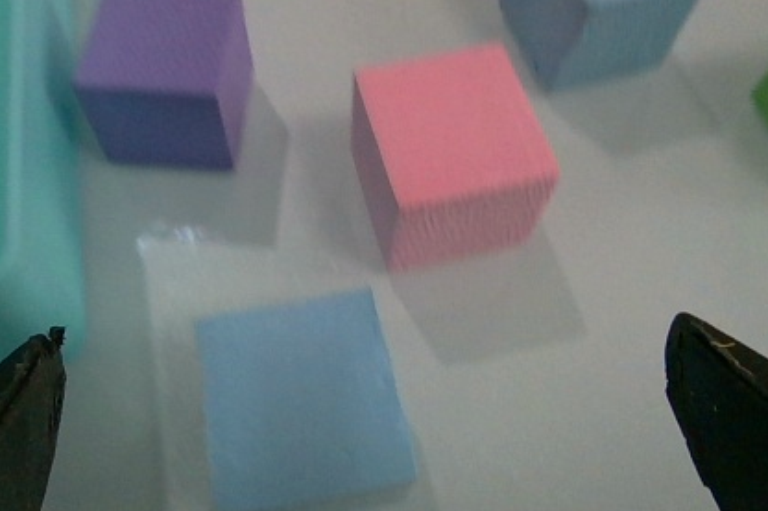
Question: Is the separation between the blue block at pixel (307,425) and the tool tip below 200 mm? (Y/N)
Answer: Y.

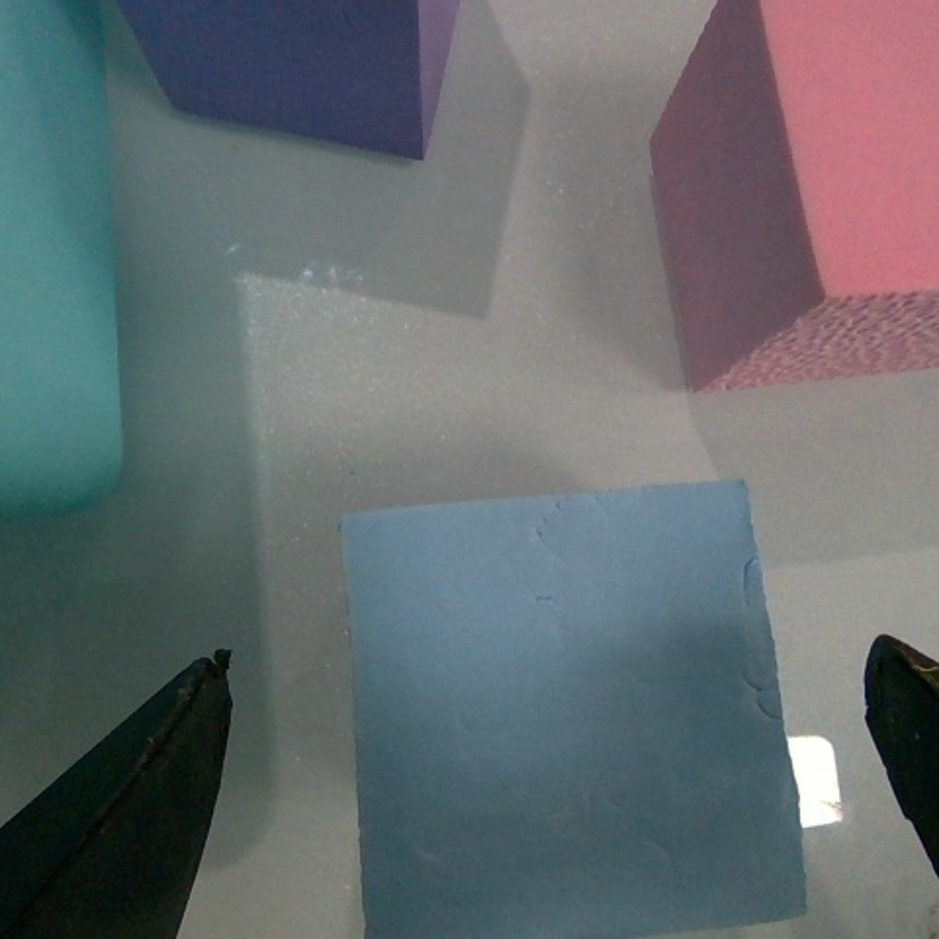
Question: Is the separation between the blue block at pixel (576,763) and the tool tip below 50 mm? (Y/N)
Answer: Y.

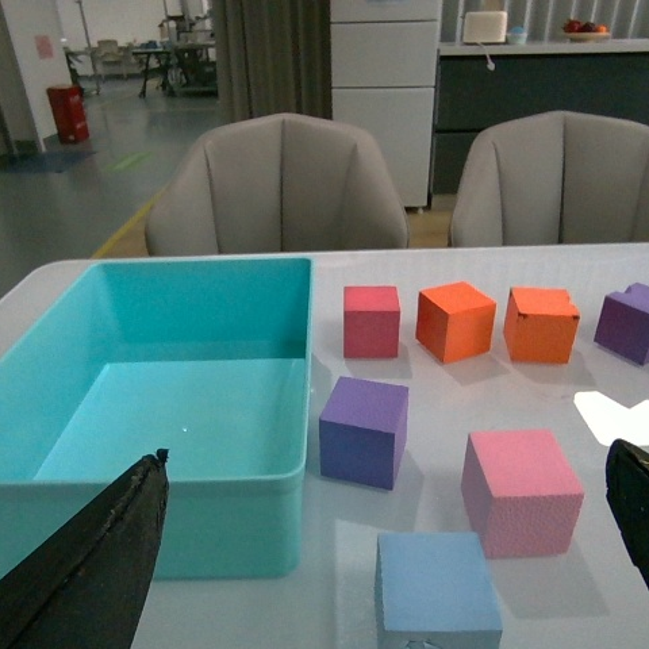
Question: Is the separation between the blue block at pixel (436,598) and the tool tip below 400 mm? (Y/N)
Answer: Y.

